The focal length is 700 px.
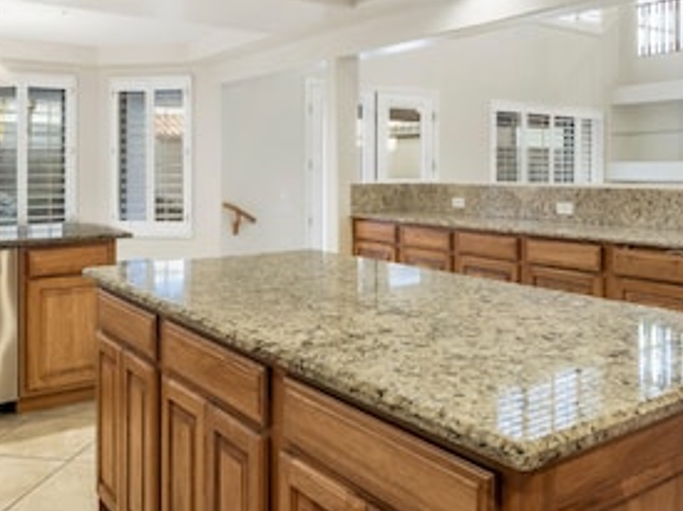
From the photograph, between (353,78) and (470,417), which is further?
(353,78)

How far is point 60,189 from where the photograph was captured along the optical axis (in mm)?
6646

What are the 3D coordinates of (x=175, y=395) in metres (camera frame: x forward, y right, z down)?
(1.97, -0.45, 0.37)

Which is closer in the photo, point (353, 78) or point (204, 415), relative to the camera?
point (204, 415)

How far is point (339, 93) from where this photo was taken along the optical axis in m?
4.98

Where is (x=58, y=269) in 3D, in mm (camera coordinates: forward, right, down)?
(3826, -1506, 52)

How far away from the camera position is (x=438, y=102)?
750cm

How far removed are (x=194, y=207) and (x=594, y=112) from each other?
228 inches

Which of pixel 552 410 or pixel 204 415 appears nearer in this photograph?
pixel 552 410

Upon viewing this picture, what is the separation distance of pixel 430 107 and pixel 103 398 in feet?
18.5

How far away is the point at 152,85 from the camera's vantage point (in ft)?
21.8

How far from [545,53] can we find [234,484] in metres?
8.06

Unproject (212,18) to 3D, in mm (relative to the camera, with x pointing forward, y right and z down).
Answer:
(4522, -853, -1583)

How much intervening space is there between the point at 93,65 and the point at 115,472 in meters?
5.07

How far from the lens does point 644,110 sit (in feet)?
32.1

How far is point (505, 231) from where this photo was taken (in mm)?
4143

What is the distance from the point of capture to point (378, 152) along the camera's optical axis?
7.16 meters

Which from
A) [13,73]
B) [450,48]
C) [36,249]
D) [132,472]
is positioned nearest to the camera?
[132,472]

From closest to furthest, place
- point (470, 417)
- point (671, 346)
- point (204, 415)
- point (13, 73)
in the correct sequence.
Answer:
point (470, 417), point (671, 346), point (204, 415), point (13, 73)

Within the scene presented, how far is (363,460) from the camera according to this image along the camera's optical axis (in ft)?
4.23

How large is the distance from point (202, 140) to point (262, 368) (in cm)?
537

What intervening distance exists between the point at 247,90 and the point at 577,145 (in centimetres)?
492

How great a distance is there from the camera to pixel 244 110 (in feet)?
22.0
